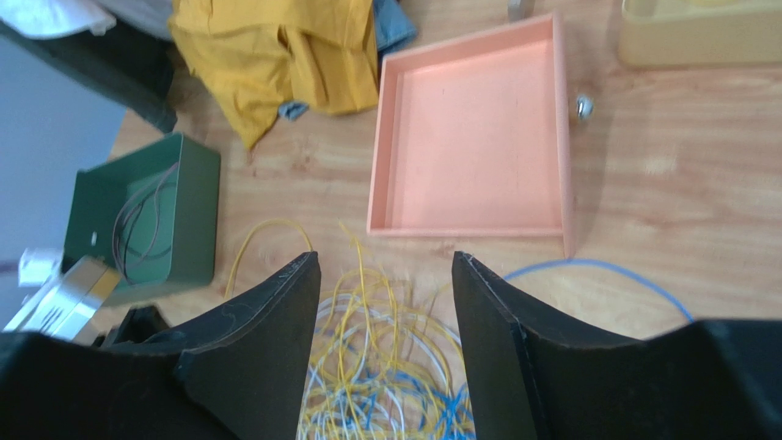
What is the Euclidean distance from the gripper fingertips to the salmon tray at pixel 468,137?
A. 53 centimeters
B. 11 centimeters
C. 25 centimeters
C. 25 centimeters
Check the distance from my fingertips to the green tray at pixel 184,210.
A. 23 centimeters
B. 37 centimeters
B. 37 centimeters
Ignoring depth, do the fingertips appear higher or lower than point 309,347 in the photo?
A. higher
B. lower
A. higher
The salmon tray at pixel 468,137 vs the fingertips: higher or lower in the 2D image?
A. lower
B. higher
B. higher
